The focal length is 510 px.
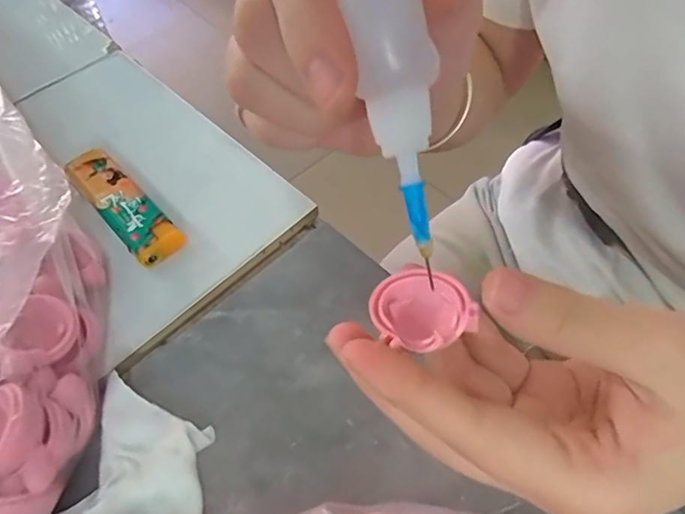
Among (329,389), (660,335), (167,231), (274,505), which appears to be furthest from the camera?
(167,231)

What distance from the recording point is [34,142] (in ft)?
0.835

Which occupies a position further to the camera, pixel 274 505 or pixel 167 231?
pixel 167 231

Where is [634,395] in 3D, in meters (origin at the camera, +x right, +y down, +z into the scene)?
(0.084, 0.040, 0.144)

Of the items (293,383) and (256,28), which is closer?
(256,28)

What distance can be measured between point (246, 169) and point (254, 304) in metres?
0.081

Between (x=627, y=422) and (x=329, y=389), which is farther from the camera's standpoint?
(x=329, y=389)

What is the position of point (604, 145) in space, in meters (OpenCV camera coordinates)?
(0.139, -0.059, 0.267)

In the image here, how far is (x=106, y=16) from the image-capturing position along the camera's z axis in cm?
167.8

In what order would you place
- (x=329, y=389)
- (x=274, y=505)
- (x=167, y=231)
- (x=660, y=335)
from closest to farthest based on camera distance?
(x=660, y=335)
(x=274, y=505)
(x=329, y=389)
(x=167, y=231)

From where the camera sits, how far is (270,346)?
22.1 cm

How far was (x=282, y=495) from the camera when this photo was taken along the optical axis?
0.187m

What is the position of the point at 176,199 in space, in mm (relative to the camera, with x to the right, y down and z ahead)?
(-85, -30, 261)

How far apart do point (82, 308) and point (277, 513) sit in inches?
4.44

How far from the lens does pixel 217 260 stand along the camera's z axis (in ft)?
0.795

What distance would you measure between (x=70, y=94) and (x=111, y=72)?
0.095 feet

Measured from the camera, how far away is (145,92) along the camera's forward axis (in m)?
0.311

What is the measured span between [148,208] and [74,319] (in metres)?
0.068

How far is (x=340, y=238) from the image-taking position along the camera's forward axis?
24.6 cm

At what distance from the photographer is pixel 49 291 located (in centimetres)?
20.1

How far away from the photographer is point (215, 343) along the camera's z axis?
0.221 metres
